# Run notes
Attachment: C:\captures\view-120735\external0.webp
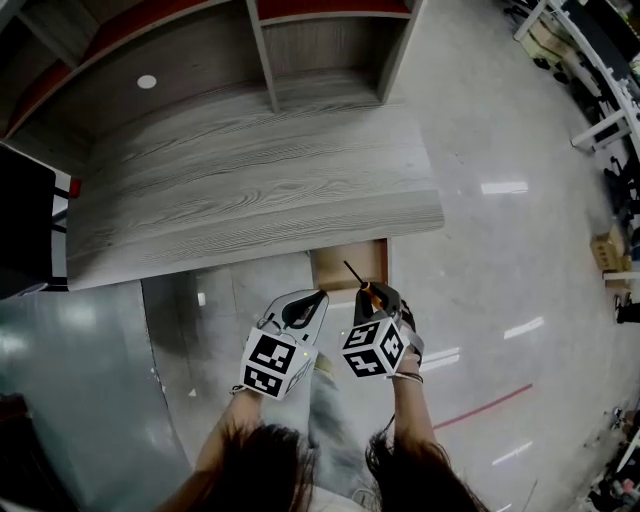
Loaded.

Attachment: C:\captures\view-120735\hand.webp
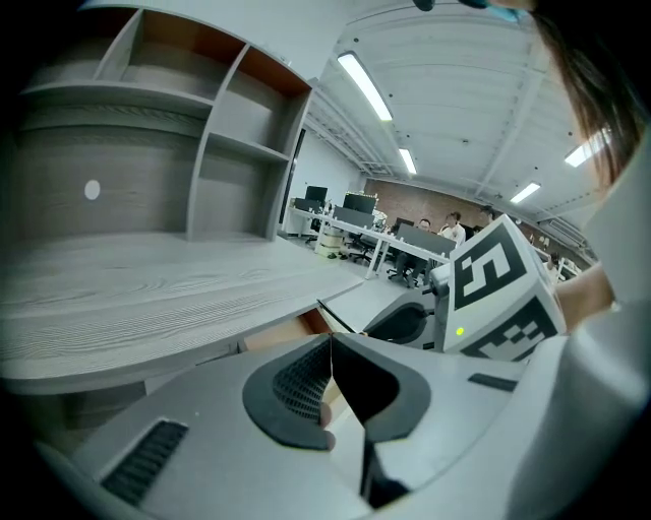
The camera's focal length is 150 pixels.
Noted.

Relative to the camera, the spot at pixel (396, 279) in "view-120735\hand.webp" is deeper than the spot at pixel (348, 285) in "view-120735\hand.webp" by 248.3 centimeters.
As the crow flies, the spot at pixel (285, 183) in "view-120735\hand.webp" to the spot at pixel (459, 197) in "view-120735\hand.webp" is 505.9 centimeters.
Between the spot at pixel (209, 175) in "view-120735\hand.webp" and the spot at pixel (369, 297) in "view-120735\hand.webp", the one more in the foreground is the spot at pixel (209, 175) in "view-120735\hand.webp".
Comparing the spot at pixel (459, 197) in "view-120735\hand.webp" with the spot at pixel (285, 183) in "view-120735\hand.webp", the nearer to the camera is the spot at pixel (285, 183) in "view-120735\hand.webp".
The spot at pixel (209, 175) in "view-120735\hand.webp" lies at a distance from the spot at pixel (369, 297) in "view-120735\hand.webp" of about 197.0 centimeters.
